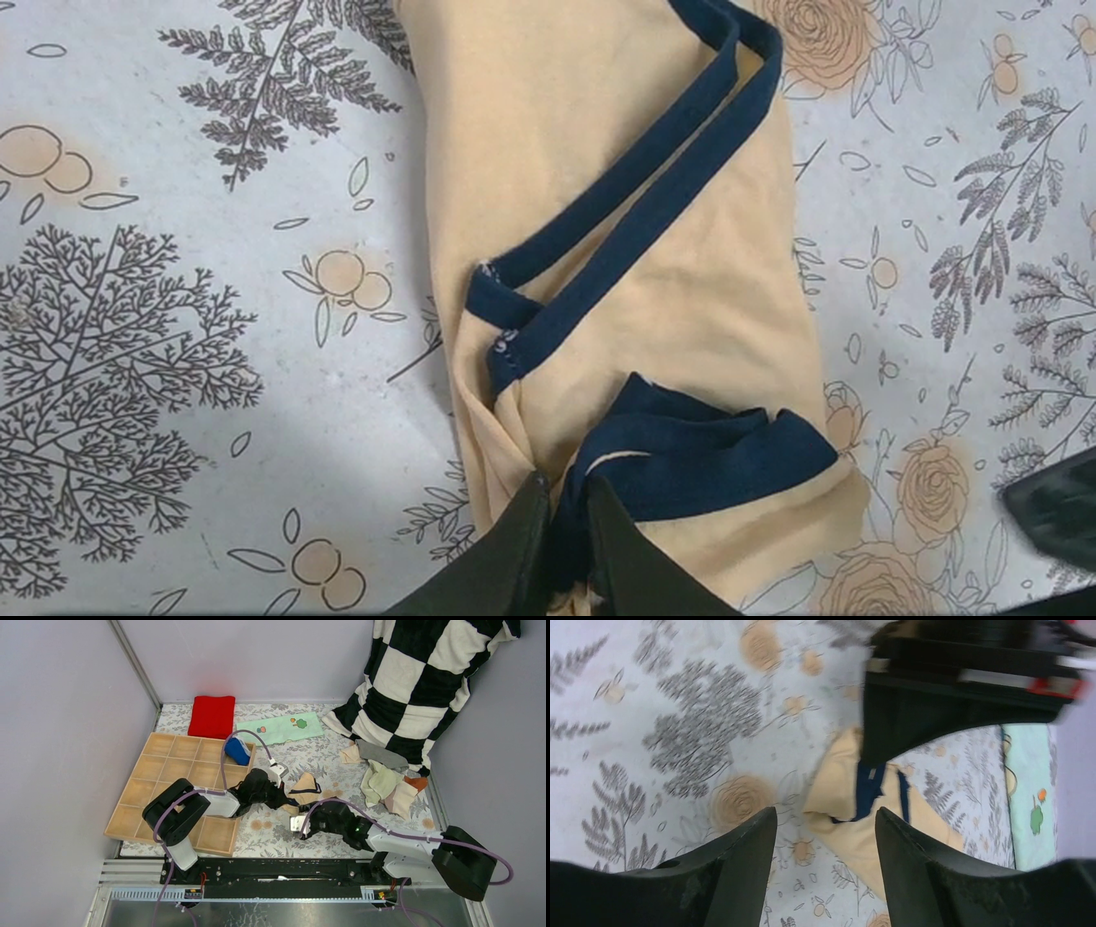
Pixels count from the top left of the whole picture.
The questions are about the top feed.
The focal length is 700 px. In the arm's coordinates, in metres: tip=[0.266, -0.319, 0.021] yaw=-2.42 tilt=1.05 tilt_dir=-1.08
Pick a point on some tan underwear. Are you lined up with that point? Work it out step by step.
Tan underwear: at (620, 213)
Going straight down, the gripper lands at: (570, 486)
Gap right in the picture ≈ 0.009 m
Gap up in the picture ≈ 0.059 m
Picture right, in the arm's axes = (cos(yaw), sin(yaw)) = (cos(-2.42), sin(-2.42)) = (-0.751, -0.661)
Picture up, in the arm's axes = (-sin(yaw), cos(yaw)) = (0.661, -0.751)
Move = gap right × picture right + gap up × picture up = 0.009 × (-0.751, -0.661) + 0.059 × (0.661, -0.751) = (0.032, -0.050) m
New position = tip + move = (0.266, -0.319) + (0.032, -0.050) = (0.298, -0.369) m
Length of the move = √(0.032² + (-0.050)²) = 0.059 m
Lined up (within 0.02 m)? 0.059 ≥ 0.02, so no
